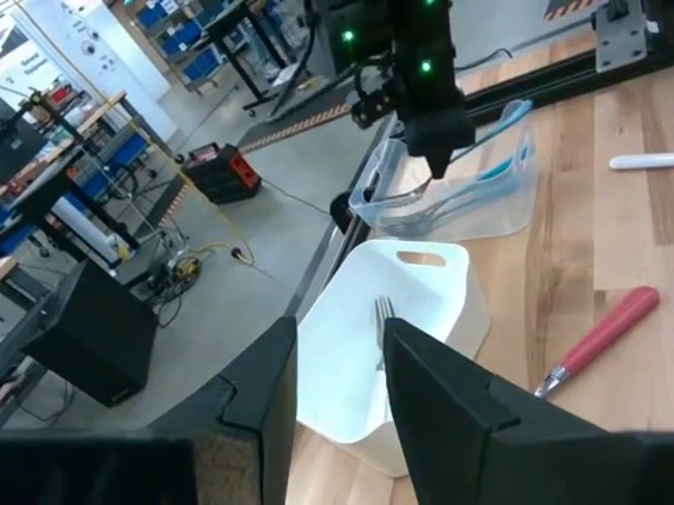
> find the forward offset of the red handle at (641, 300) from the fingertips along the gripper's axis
about 21.7cm
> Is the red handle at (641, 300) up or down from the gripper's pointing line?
down
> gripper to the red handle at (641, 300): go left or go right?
right
